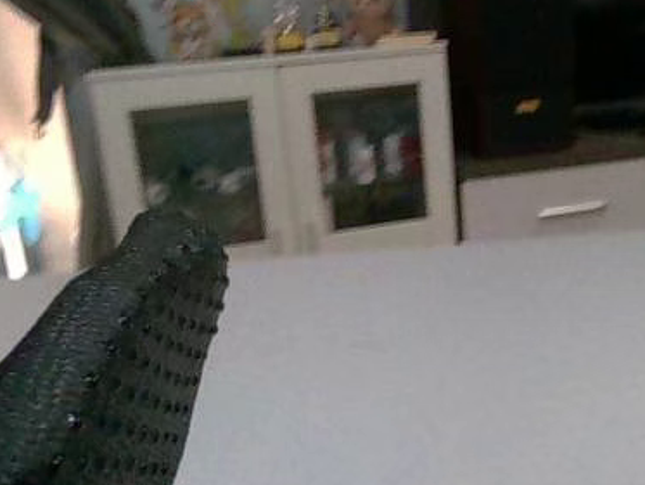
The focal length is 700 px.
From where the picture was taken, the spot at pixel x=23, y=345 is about 0.07 meters away.
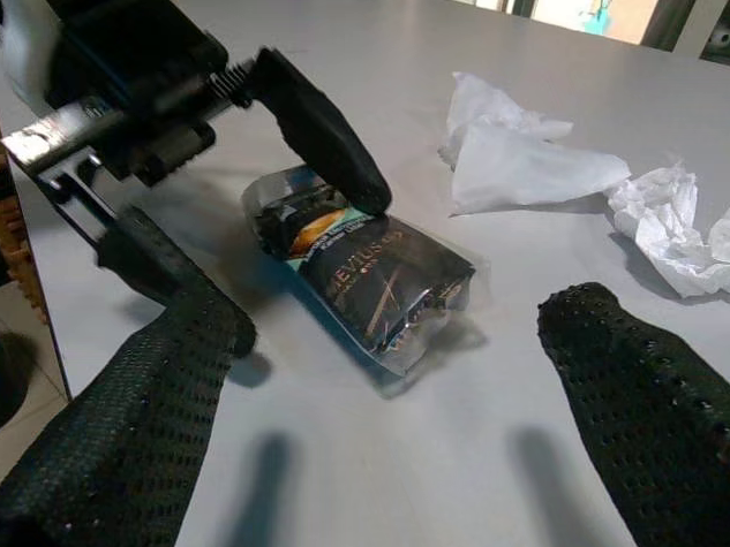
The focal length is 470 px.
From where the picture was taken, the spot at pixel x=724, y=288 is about 0.20 meters away.
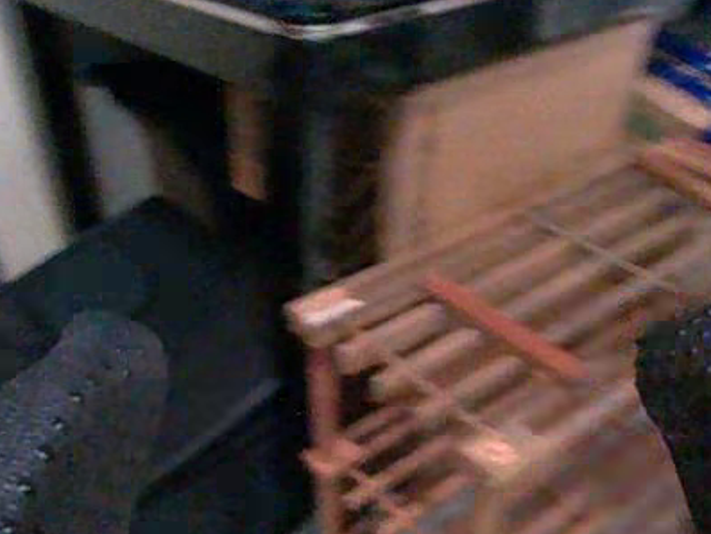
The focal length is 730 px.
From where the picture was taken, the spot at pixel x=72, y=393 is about 0.07 meters away.
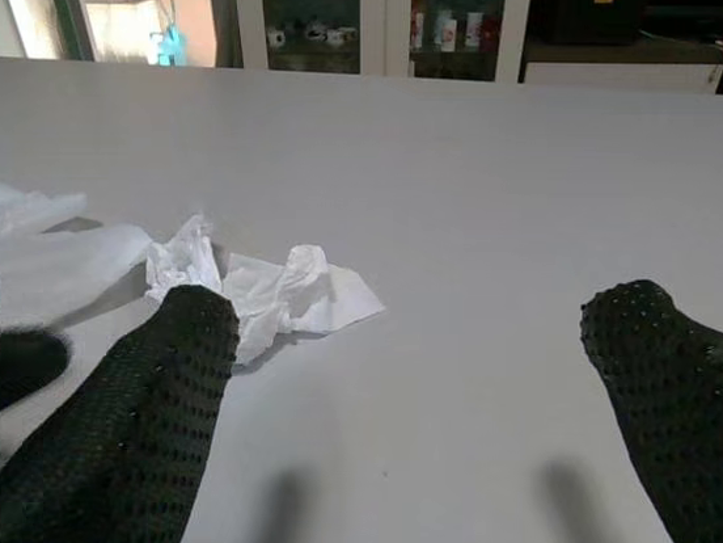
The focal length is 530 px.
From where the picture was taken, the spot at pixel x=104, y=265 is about 0.22 meters away.
